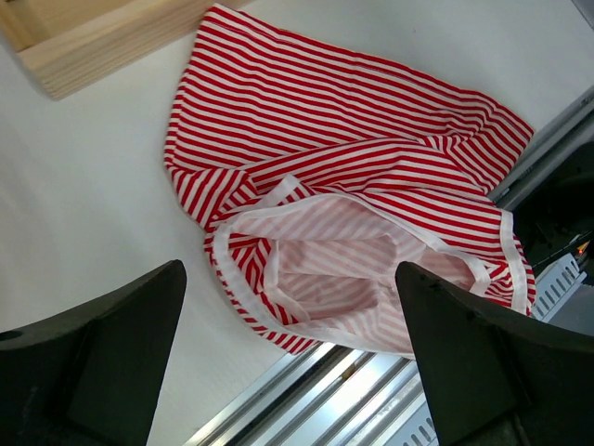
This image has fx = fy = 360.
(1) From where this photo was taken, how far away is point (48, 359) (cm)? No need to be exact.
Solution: 7cm
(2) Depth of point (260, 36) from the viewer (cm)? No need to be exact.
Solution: 37cm
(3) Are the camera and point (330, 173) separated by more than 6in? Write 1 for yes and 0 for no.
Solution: 1
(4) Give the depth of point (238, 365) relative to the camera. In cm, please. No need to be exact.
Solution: 32cm
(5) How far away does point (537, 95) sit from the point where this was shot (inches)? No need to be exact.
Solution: 18in
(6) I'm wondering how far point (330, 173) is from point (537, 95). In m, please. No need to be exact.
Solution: 0.31m
